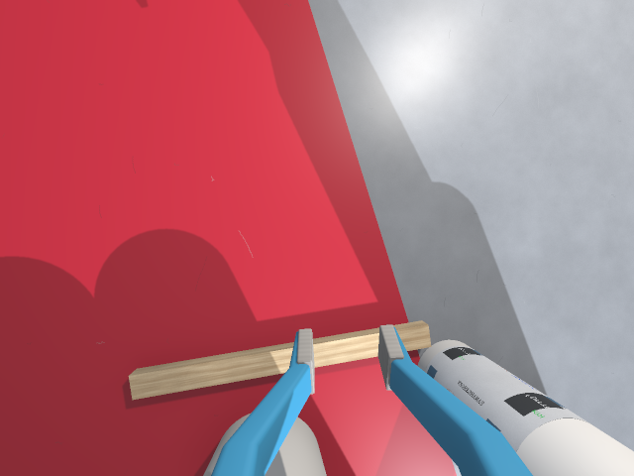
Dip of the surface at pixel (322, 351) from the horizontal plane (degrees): 0
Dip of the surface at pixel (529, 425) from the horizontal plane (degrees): 90
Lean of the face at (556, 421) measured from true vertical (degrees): 1
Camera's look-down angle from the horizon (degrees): 85
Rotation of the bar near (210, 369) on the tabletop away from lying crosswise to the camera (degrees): 8
